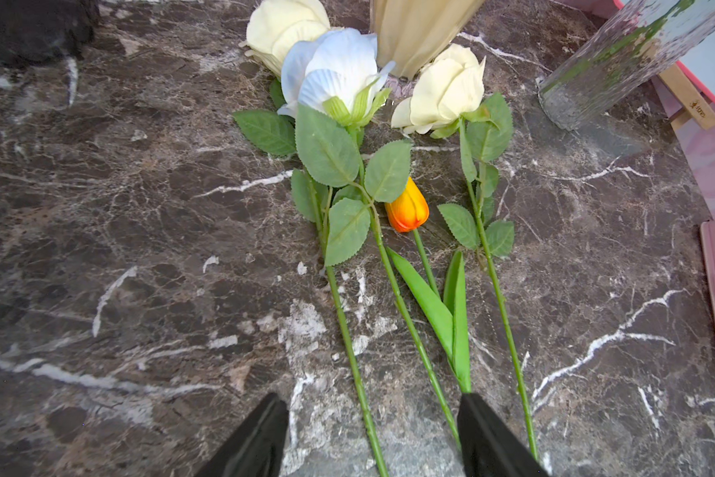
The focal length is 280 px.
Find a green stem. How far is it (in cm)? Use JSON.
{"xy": [419, 243], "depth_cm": 23.4}
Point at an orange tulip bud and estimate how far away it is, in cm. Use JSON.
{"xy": [408, 210], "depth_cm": 22.0}
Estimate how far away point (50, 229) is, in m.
0.171
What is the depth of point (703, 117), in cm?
43.1
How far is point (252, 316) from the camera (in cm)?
19.4
